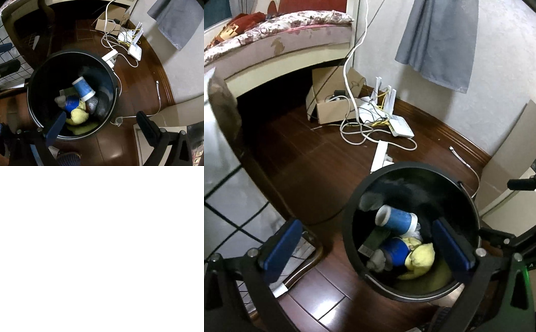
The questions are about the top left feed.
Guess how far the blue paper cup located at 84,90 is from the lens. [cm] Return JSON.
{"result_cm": 30.0}
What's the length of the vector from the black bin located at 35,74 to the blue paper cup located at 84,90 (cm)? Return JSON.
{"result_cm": 17.7}
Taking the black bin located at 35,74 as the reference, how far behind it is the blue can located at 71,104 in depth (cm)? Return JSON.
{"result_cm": 12.0}
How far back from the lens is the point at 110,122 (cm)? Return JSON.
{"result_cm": 39.5}
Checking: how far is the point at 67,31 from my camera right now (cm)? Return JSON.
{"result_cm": 58.6}
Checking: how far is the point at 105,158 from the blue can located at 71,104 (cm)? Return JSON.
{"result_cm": 34.6}
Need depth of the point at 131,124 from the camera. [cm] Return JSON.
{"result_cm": 41.3}
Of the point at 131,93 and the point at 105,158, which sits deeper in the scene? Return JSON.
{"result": "point at 131,93"}
